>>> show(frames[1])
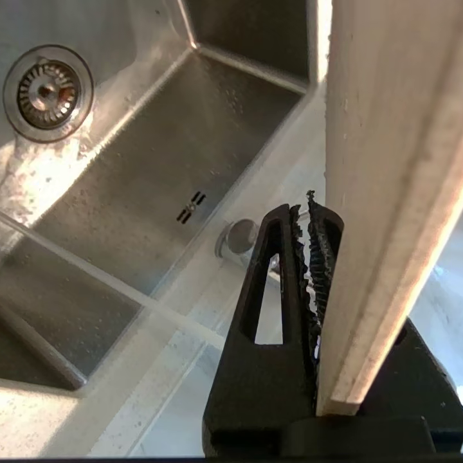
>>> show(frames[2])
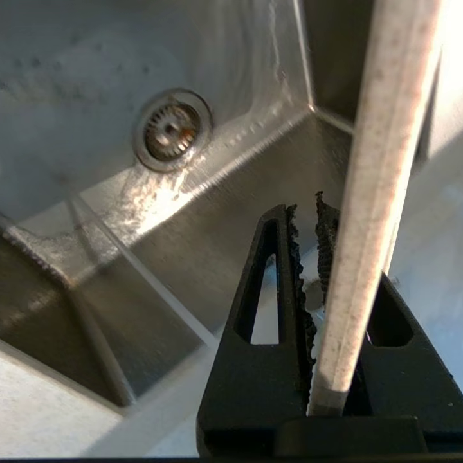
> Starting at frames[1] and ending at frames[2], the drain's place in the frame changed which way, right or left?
Right
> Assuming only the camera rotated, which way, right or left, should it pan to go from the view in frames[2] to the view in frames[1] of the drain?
Right
